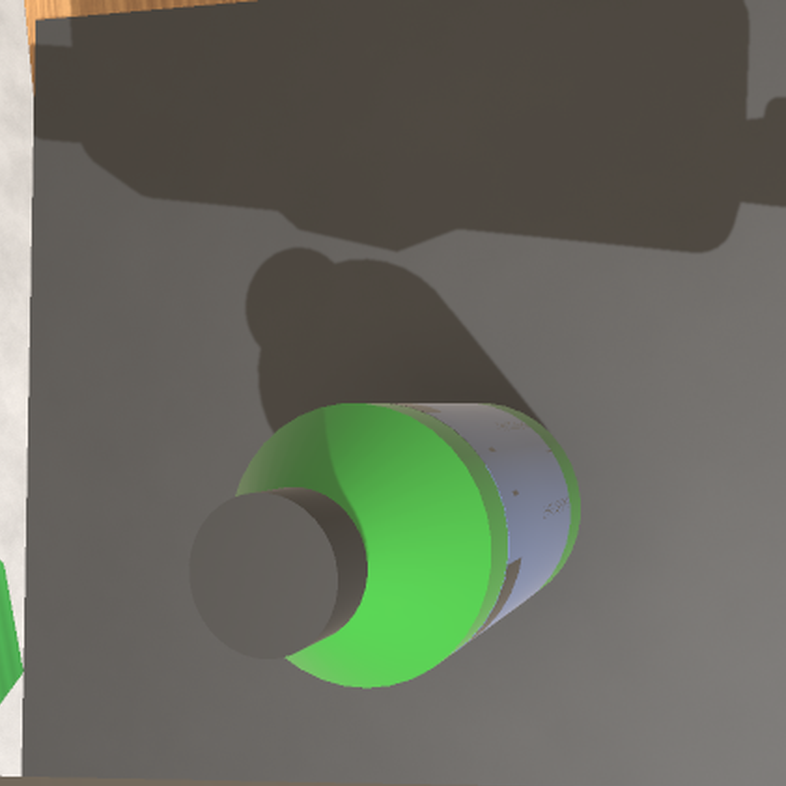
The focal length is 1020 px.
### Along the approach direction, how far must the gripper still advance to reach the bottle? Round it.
Estimated 8cm.

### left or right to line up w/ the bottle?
Left.

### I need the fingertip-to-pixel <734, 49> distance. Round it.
roughly 22cm

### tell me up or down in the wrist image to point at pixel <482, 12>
Up, in the image.

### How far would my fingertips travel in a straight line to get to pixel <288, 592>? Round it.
About 8cm straight-line.

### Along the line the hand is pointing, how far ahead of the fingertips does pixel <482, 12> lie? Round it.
Around 23cm to go.

